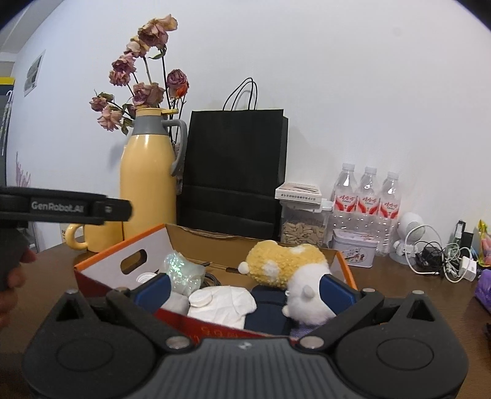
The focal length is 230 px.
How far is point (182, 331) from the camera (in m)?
0.185
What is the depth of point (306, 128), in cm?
56.0
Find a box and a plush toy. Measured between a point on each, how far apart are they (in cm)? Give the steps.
Box: pixel (358, 247), depth ≈ 45.8 cm
Plush toy: pixel (272, 263), depth ≈ 26.5 cm
Gap across the image ≈ 21.8 cm
Depth gap = 45.8 − 26.5 = 19.3 cm
Total distance = √(gap across the image² + depth gap²) = √(21.8² + 19.3²) = 29.1 cm
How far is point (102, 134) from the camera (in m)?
0.773
